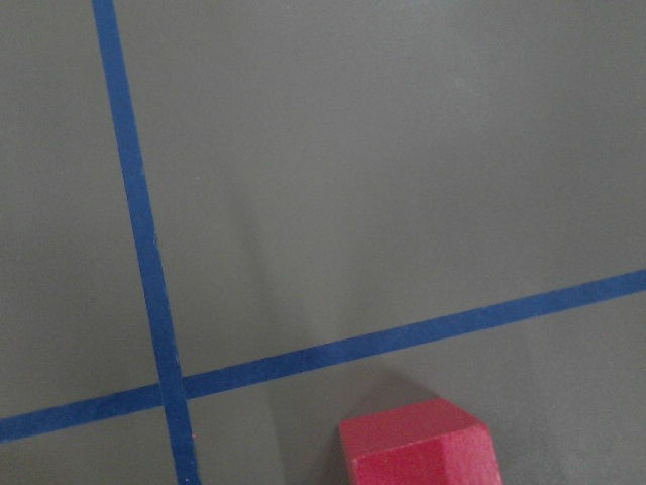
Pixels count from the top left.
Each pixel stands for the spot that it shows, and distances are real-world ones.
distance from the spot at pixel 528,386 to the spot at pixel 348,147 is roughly 14.2 cm
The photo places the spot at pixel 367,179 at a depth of 22.6 cm.
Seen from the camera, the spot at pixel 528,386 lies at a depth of 21.9 cm.
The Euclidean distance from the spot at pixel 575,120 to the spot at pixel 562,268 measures 7.6 cm.
